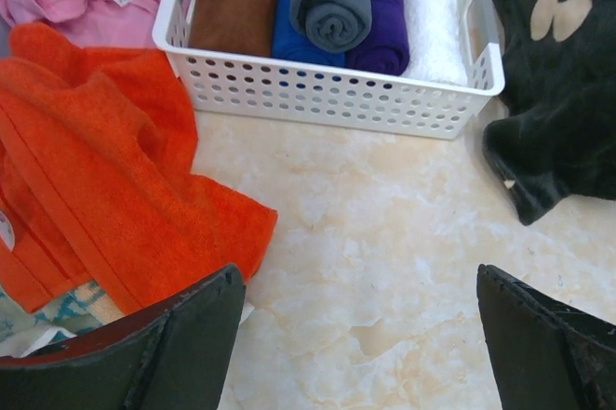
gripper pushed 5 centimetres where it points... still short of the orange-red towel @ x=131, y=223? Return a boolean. True
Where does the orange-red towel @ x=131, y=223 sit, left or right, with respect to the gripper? Left.
